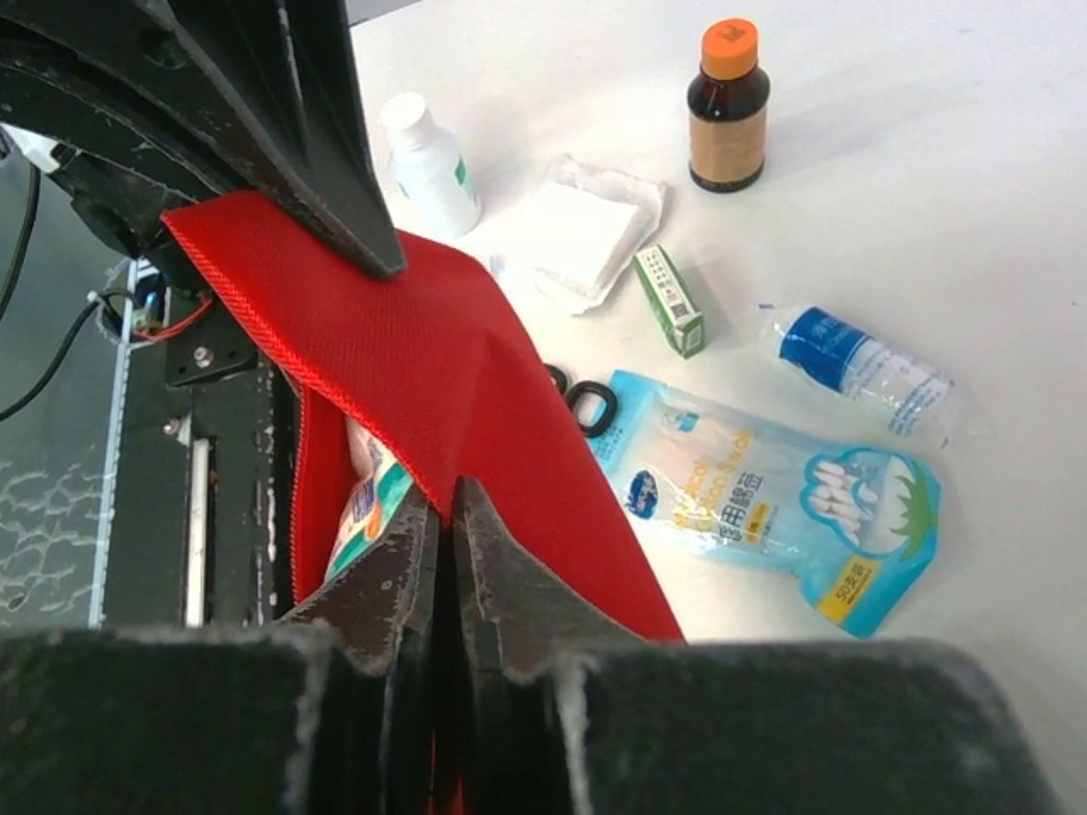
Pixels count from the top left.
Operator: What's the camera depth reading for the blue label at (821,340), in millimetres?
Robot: About 364 mm.
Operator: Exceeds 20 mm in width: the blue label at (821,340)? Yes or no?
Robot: Yes.
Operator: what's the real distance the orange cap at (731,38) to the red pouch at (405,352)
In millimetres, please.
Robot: About 336 mm.
